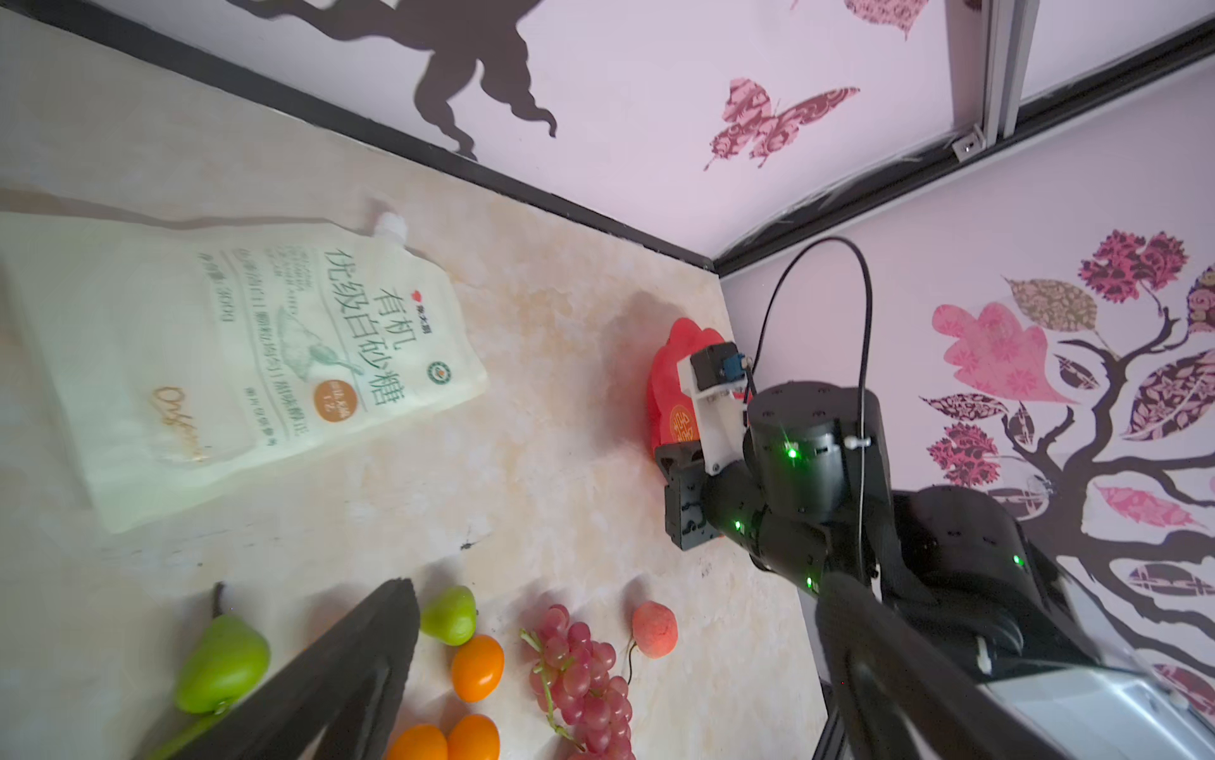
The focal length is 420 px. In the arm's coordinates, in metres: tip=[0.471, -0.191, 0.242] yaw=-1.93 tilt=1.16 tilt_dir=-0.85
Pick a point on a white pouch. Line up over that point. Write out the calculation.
White pouch: pixel (230, 349)
Going straight down, the gripper lands at: (303, 604)
Gap right in the picture ~ -0.070 m
Gap up in the picture ~ 0.110 m
Picture right, in the arm's axes = (cos(yaw), sin(yaw)) = (cos(-1.93), sin(-1.93)) = (-0.352, -0.936)
Picture up, in the arm's axes = (-sin(yaw), cos(yaw)) = (0.936, -0.352)
Move = gap right * picture right + gap up * picture up = -0.070 * (-0.352, -0.936) + 0.110 * (0.936, -0.352) = (0.128, 0.027) m
Goal = tip + move = (0.471, -0.191) + (0.128, 0.027) = (0.599, -0.164) m
Distance to move = sqrt(0.128**2 + 0.027**2) = 0.131 m
Lined up before the move (within 0.02 m)? 0.131 >= 0.02, so no
